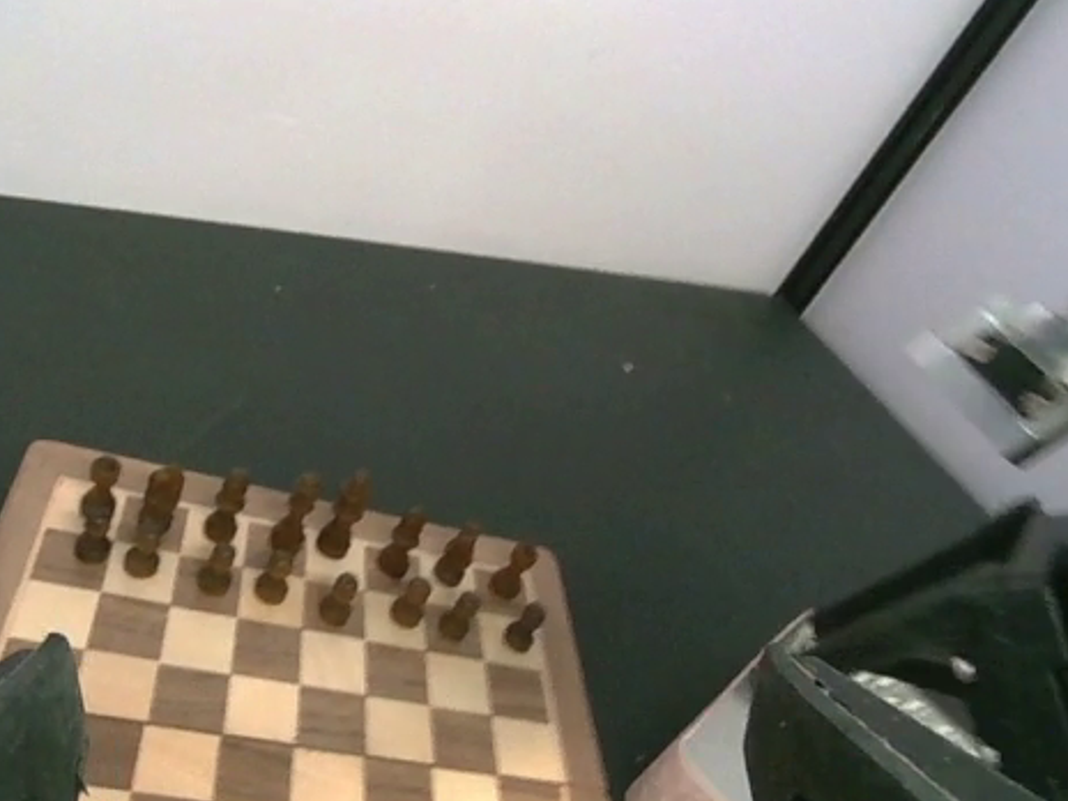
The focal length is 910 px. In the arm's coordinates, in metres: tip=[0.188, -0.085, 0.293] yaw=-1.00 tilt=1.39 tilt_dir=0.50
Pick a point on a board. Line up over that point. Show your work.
Board: at (341, 730)
Where the gripper would land: below the picture
Gap right in the picture: about 0.059 m
Gap up in the picture: about 0.166 m
Picture right, in the arm's axes = (cos(yaw), sin(yaw)) = (cos(-1.00), sin(-1.00)) = (0.540, -0.841)
Picture up, in the arm's axes = (-sin(yaw), cos(yaw)) = (0.841, 0.540)
Move = gap right * picture right + gap up * picture up = 0.059 * (0.540, -0.841) + 0.166 * (0.841, 0.540) = (0.171, 0.040) m
Target = tip + move = (0.188, -0.085) + (0.171, 0.040) = (0.359, -0.045) m
Length of the move = sqrt(0.171^2 + 0.040^2) = 0.176 m
Lined up to begin with (within 0.02 m)? 0.176 >= 0.02, so no
